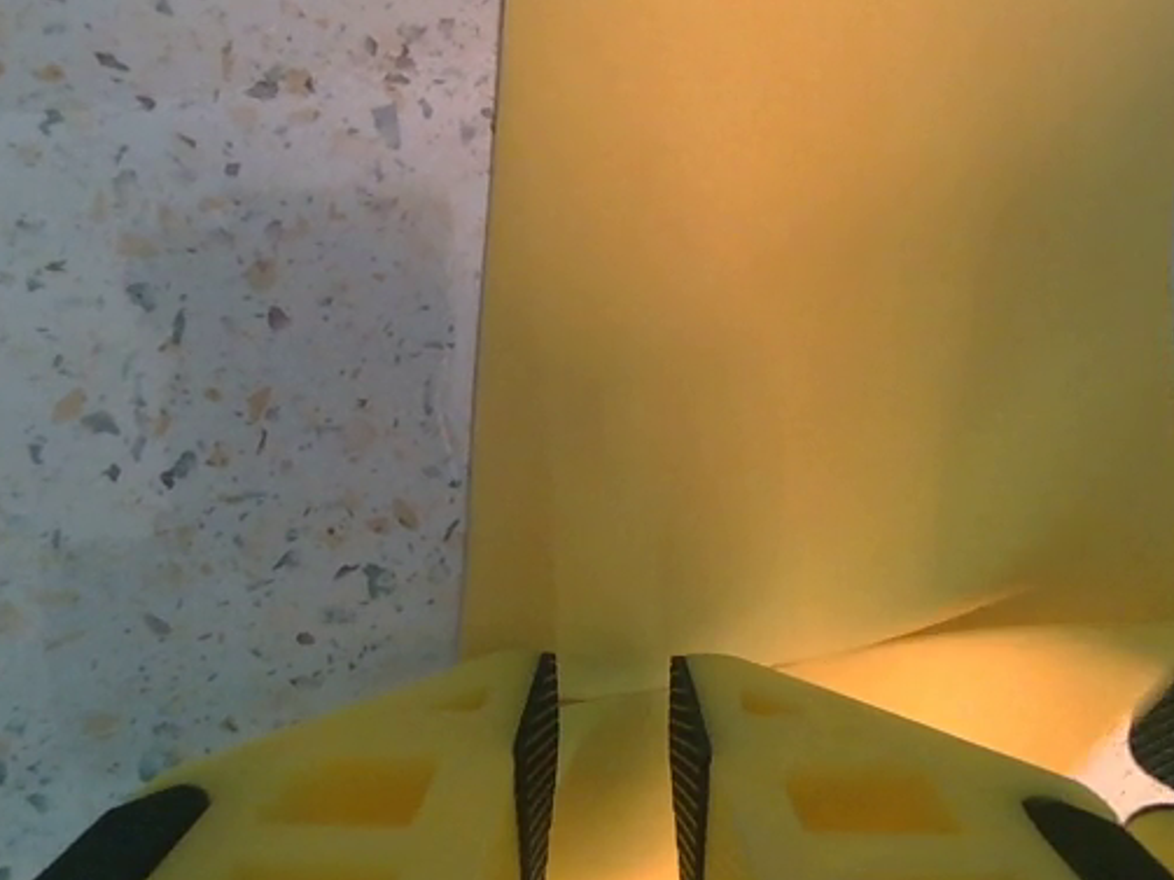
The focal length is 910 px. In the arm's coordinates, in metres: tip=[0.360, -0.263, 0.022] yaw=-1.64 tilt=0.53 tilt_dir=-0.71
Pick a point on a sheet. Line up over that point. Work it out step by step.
Sheet: pixel (836, 269)
Where the gripper would land: (586, 662)
Error right in the picture: about 0.032 m
Error up in the picture: about 0.045 m
Picture right, in the arm's axes = (cos(yaw), sin(yaw)) = (cos(-1.64), sin(-1.64)) = (-0.069, -0.998)
Picture up, in the arm's axes = (-sin(yaw), cos(yaw)) = (0.998, -0.069)
Move = error right * picture right + error up * picture up = 0.032 * (-0.069, -0.998) + 0.045 * (0.998, -0.069) = (0.043, -0.035) m
New position = tip + move = (0.360, -0.263) + (0.043, -0.035) = (0.403, -0.298) m
Distance to move = sqrt(0.043^2 + (-0.035)^2) = 0.055 m
Already lined up (within 0.02 m)? 0.055 >= 0.02, so no
